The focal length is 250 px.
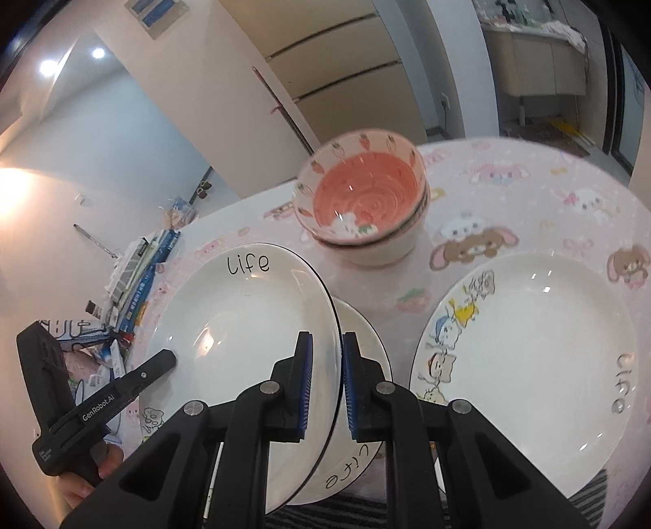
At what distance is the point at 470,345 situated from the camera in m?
0.167

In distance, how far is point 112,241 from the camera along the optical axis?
180.8cm

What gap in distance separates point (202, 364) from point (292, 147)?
1701 millimetres

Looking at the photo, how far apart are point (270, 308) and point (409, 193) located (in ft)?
0.539

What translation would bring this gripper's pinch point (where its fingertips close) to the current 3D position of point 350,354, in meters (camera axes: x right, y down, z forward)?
(0.009, -0.004, -0.030)

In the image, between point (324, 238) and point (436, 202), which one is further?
point (436, 202)

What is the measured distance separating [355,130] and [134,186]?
8.342ft

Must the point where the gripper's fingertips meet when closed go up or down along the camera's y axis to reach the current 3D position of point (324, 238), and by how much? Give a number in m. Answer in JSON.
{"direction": "up", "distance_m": 0.066}

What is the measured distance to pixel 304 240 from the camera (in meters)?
0.332

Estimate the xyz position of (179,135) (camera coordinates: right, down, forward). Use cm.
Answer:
(-208.7, -199.5, 272.1)

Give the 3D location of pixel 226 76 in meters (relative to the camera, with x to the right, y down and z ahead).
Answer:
(-0.624, -1.243, 1.108)

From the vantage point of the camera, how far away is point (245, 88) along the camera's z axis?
1.196m

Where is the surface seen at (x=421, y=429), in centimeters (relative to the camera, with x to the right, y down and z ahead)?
(2.7, 4.3, 5.6)

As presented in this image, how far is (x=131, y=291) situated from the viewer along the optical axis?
46.7 centimetres

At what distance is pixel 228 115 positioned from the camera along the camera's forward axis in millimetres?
1350

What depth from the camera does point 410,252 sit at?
9.75 inches

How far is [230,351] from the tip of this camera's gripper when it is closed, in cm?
8.9

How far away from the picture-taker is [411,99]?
34.54 inches

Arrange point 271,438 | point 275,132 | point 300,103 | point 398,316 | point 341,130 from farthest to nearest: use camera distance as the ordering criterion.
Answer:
point 275,132 > point 341,130 > point 300,103 > point 398,316 > point 271,438

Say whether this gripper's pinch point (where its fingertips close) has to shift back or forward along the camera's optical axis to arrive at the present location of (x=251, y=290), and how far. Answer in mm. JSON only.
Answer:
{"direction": "forward", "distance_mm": 58}

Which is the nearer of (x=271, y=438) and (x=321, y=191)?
(x=271, y=438)

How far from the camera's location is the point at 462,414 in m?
0.060

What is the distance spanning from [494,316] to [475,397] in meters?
0.067

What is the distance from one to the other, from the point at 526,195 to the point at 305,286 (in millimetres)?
273

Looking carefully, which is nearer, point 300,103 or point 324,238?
point 324,238

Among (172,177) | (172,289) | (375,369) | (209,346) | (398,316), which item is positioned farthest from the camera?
(172,177)

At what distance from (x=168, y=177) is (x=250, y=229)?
3.081 meters
